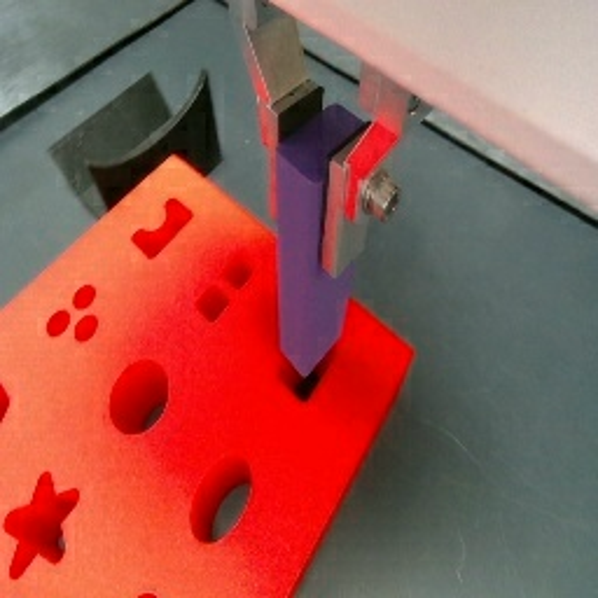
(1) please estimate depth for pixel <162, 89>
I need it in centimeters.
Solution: 43.6 cm.
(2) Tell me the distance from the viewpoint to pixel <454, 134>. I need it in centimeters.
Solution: 37.4 cm.
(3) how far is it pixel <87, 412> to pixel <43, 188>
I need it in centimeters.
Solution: 24.6 cm.
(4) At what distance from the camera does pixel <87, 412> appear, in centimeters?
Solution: 21.3 cm.
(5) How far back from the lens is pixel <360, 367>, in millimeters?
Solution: 222 mm.
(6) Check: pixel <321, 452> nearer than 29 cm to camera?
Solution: Yes.
